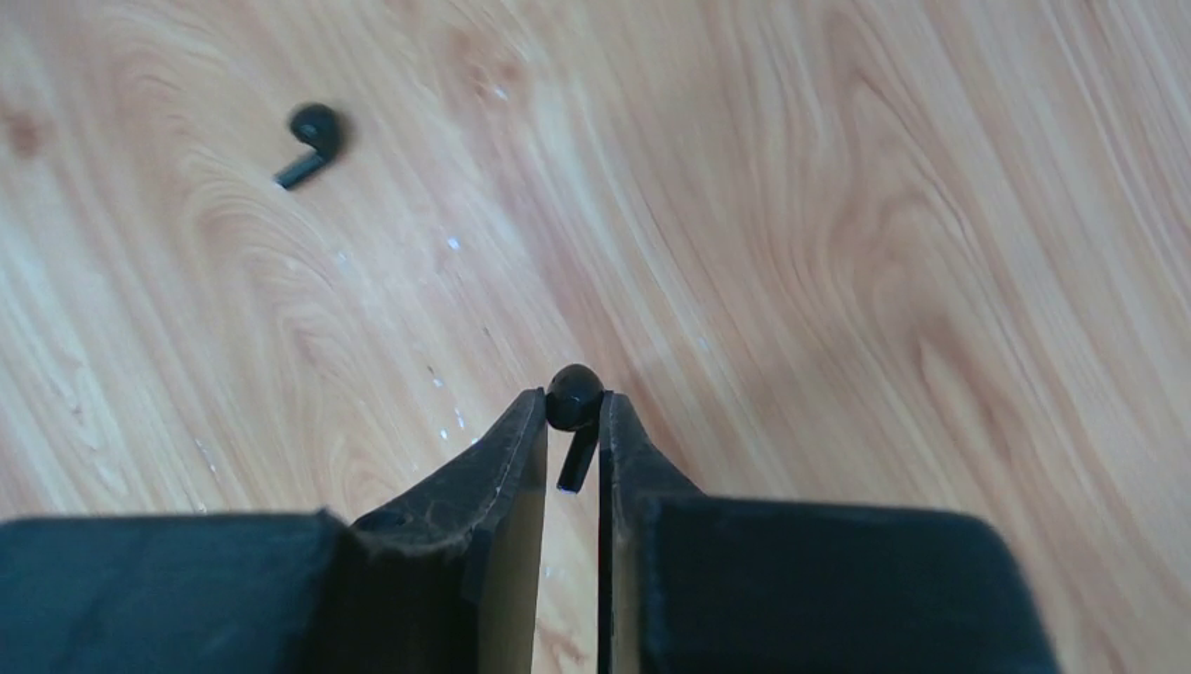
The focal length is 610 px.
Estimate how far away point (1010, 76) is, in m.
0.182
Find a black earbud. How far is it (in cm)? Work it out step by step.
Location: (316, 127)
Opposite edges: (304, 180), (323, 104)
Apparent span = √((323 - 304)² + (180 - 104)²) = 78 px
Real span ≈ 2.6 cm
Distance from the camera = focal length · real span / apparent span = 610 · 2.6 / 78 = 20.3 cm
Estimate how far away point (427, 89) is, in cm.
19.9
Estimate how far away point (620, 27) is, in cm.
19.2
